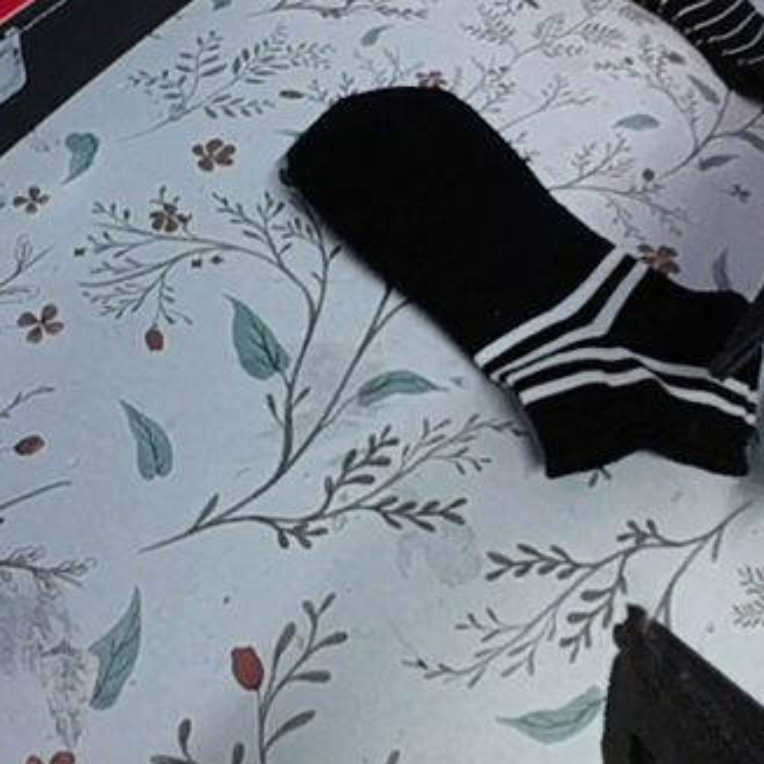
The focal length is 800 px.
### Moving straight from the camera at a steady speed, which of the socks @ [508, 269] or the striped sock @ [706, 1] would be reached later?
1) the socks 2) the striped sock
2

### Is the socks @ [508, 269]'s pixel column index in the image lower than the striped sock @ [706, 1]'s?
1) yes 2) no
1

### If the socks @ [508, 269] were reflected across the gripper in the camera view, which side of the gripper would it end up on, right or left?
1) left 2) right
1

